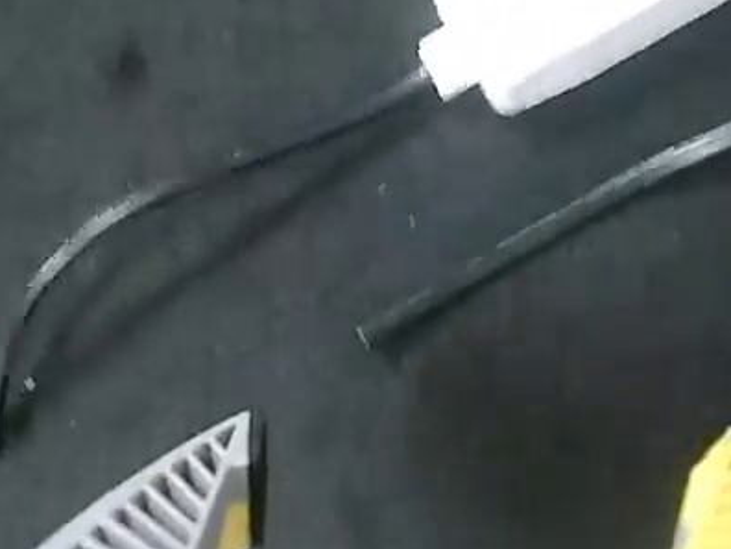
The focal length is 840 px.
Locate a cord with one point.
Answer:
[597, 207]

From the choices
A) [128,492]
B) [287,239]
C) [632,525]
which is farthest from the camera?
[287,239]

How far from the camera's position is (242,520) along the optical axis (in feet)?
0.372

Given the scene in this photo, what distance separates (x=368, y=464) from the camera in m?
0.162

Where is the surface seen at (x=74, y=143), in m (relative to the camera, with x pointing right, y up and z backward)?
(-0.067, 0.030, -0.190)

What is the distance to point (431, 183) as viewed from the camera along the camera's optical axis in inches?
6.73

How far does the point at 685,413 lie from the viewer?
0.153 meters

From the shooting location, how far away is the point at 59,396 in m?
0.179

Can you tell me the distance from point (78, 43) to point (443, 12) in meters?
0.088

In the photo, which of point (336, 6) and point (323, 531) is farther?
point (336, 6)

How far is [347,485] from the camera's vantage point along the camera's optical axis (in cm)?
16.2

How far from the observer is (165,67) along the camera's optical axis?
0.189m

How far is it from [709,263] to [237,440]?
9.3cm

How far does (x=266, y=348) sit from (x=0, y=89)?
0.093 metres

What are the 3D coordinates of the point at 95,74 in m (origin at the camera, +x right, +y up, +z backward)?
(-0.062, 0.046, -0.192)

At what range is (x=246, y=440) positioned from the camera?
0.117 meters

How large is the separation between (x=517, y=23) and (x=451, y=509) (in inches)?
3.53
